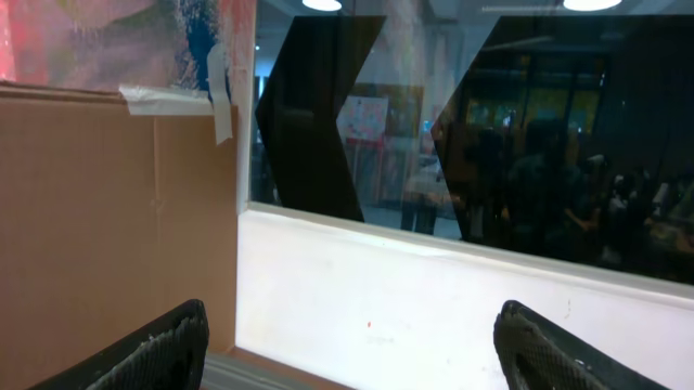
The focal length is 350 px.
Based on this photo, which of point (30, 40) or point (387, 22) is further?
point (387, 22)

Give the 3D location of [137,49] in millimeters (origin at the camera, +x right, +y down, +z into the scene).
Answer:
(-320, -221, 525)

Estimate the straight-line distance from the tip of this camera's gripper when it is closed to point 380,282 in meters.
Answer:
0.646

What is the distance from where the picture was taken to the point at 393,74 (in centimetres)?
68.1

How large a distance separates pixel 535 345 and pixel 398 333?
0.701 metres

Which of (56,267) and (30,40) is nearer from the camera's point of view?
(30,40)

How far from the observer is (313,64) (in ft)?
2.397

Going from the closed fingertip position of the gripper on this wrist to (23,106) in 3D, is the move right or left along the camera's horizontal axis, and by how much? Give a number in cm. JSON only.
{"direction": "left", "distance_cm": 37.8}

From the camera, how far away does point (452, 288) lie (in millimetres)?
673

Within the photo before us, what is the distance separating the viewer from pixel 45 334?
18.24 inches

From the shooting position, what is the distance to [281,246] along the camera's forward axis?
2.594ft

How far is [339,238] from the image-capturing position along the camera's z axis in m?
0.738

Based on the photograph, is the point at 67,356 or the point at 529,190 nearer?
the point at 67,356

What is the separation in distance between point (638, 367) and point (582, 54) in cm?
53.5

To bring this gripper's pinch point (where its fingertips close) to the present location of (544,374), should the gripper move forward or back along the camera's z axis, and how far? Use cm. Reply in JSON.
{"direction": "back", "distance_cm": 2.1}

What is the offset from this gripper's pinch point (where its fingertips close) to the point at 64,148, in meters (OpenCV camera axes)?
(-0.367, -0.094, 0.354)

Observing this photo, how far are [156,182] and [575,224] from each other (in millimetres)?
729

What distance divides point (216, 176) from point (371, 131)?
0.328 m

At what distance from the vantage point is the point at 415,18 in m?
0.650

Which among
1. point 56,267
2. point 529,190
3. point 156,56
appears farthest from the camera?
point 529,190

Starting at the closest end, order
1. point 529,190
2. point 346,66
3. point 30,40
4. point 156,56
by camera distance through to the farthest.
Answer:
point 30,40 < point 156,56 < point 529,190 < point 346,66

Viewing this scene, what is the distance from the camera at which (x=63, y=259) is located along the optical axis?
1.537 ft

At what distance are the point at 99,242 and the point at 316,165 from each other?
16.28 inches

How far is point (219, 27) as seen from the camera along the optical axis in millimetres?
665

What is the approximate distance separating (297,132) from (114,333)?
19.37 inches

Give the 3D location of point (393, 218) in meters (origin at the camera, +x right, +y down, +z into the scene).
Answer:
(0.090, 0.047, 0.732)

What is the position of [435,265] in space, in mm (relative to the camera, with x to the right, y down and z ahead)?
(165, 135, 677)
